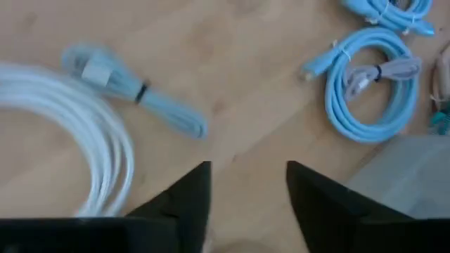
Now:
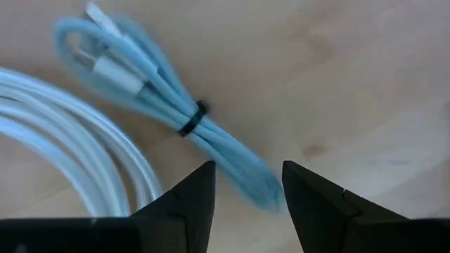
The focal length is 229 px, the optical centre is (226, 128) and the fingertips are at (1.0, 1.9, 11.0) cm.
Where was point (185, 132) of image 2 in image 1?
[137, 102]
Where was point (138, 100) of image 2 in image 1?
[107, 89]
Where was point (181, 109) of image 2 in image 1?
[132, 90]
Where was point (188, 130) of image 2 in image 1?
[138, 100]
